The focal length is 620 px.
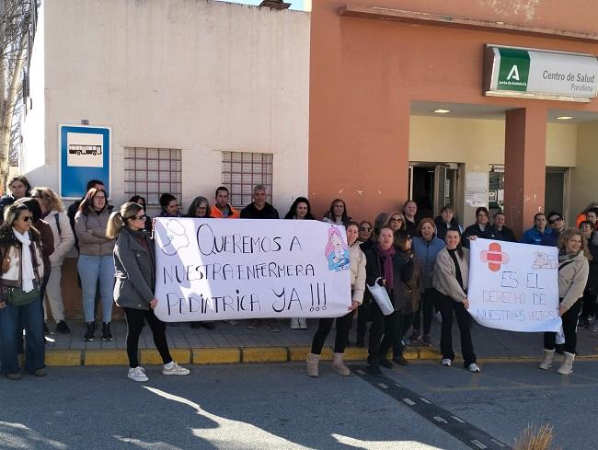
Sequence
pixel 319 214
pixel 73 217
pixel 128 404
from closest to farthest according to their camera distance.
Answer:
pixel 128 404, pixel 73 217, pixel 319 214

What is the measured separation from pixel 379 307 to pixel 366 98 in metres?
4.38

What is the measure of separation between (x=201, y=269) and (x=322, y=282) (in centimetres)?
137

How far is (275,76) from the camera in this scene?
989cm

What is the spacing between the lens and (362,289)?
23.2 feet

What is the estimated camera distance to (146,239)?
644cm

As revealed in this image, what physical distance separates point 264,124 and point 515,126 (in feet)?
15.9

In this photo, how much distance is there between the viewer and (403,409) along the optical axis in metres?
5.90

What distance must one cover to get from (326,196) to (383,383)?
4061 mm

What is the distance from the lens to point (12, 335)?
6.35 m

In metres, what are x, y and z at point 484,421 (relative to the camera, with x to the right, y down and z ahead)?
(1.70, 1.80, 5.66)

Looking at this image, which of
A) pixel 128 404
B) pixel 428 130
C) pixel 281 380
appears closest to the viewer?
pixel 128 404

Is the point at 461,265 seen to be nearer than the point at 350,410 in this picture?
No

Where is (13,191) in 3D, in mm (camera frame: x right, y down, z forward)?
(-3607, -418, 7805)

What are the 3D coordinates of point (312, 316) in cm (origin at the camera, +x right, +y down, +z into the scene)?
(15, 102, 694)

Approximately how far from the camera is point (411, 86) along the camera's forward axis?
10.5 m

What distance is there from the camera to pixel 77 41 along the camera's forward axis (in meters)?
8.91

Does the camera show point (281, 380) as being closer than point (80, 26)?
Yes

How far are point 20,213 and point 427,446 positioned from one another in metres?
4.53

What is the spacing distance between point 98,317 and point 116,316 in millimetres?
267

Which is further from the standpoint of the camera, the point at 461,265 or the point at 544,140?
the point at 544,140

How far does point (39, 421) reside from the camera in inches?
204

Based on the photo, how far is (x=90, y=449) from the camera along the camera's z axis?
4.66m
